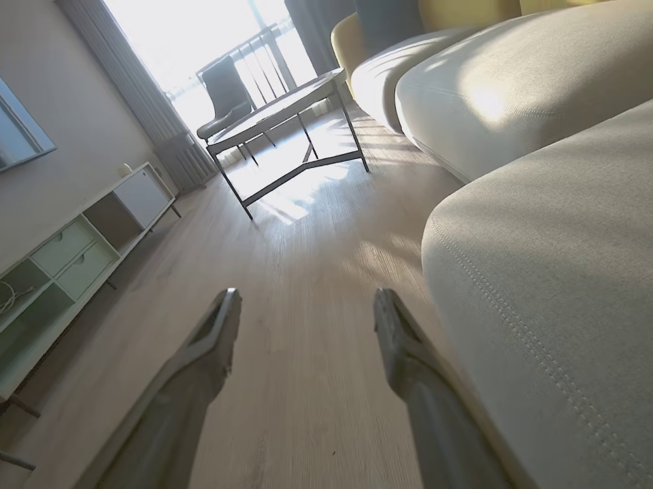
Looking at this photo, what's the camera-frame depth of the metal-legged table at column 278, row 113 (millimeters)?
approx. 1496 millimeters
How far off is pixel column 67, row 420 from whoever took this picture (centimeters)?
approx. 112.3 centimeters
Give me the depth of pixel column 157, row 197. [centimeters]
approx. 255.9 centimeters
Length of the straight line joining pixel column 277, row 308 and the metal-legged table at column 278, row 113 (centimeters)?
approx. 90.2 centimeters
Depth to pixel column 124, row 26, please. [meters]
approx. 3.320 meters
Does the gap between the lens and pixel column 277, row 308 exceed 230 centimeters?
no
